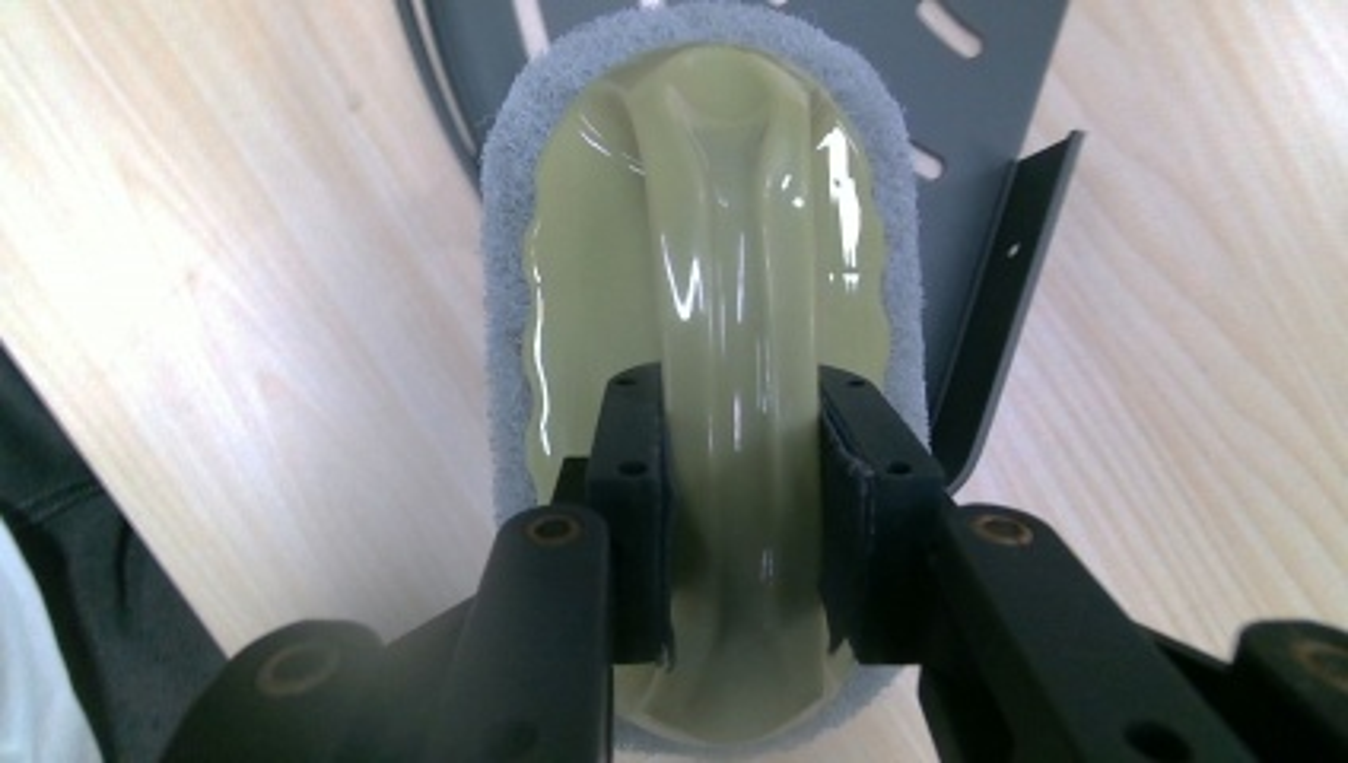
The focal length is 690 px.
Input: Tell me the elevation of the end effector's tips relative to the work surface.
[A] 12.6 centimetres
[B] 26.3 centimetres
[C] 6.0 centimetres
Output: [A]
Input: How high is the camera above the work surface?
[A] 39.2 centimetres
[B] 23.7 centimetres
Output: [B]
